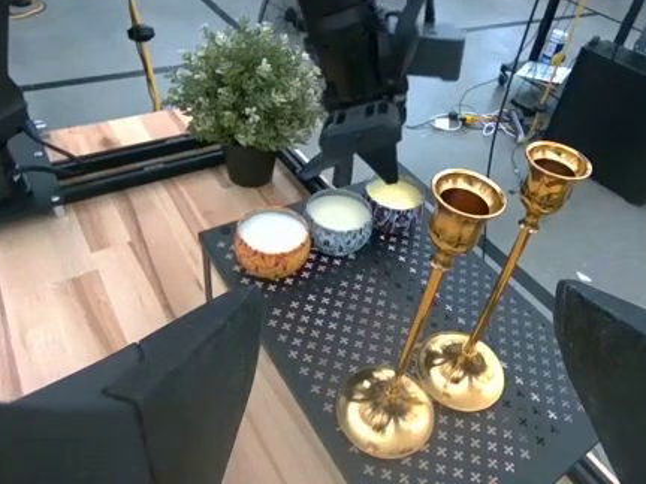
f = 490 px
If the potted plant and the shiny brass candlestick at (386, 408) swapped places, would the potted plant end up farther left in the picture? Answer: no
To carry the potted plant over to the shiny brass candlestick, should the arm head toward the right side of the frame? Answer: yes
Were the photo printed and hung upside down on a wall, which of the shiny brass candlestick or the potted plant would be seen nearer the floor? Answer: the potted plant
